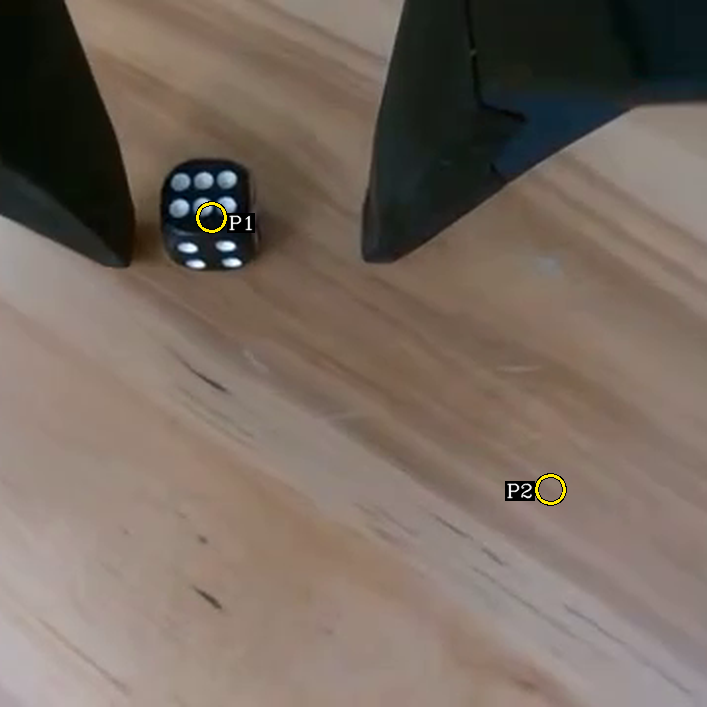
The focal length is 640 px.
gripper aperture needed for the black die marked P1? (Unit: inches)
0.6 inches

